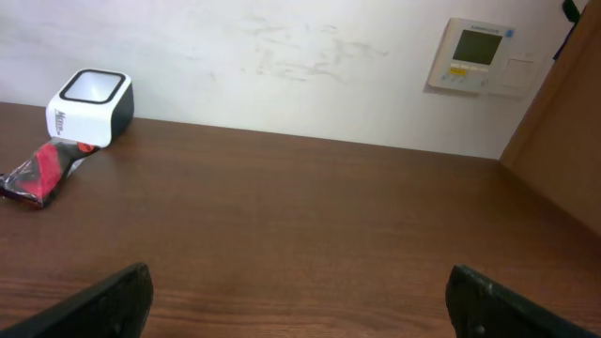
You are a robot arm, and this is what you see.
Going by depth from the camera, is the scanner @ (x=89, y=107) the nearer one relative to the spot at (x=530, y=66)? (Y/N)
Y.

